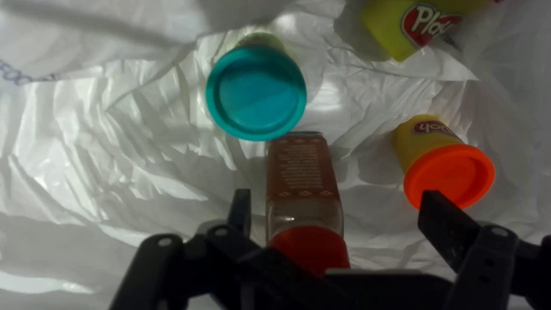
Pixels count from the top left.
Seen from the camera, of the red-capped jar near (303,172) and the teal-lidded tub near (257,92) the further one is the red-capped jar.
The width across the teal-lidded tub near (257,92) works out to 5.0cm.
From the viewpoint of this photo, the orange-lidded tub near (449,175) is 19.1cm away.
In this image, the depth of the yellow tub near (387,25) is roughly 15.2cm.
